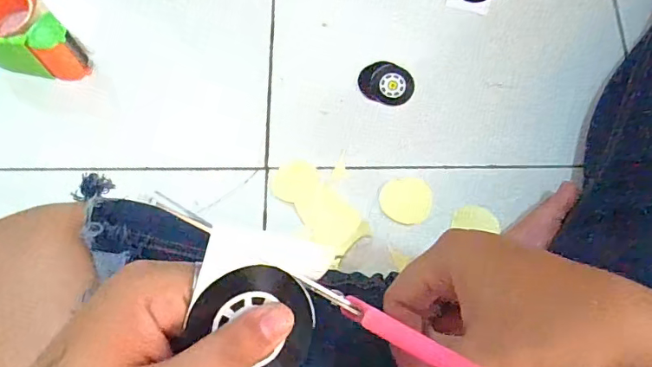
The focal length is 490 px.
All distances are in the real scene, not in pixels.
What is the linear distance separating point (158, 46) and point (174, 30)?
0.028 metres

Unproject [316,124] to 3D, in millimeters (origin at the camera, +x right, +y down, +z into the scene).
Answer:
(-10, -65, 534)

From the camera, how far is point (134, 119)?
55.1 cm

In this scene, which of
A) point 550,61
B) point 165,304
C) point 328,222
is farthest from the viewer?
point 550,61

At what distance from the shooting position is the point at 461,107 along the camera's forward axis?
53.2 centimetres

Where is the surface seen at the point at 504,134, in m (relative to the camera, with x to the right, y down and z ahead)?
(0.188, -0.052, 0.517)

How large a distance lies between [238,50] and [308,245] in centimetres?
24.7

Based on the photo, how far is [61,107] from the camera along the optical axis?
1.812ft

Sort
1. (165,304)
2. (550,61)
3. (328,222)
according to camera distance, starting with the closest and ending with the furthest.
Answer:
(165,304) < (328,222) < (550,61)

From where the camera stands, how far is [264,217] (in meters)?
0.502

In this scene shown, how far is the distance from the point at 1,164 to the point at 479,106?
532 millimetres

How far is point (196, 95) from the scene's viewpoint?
1.832 ft

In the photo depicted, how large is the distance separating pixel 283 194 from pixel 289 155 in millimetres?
44

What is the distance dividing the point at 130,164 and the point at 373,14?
0.322m

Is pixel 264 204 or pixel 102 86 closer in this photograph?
pixel 264 204

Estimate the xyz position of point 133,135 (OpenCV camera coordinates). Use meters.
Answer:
(-0.214, -0.054, 0.547)

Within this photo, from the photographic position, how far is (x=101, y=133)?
1.799ft

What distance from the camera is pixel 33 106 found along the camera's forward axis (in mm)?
551

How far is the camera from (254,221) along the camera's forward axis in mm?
501

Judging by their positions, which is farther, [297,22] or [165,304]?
[297,22]

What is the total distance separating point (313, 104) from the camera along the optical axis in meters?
0.541

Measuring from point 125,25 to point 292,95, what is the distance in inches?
8.85

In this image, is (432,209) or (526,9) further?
(526,9)
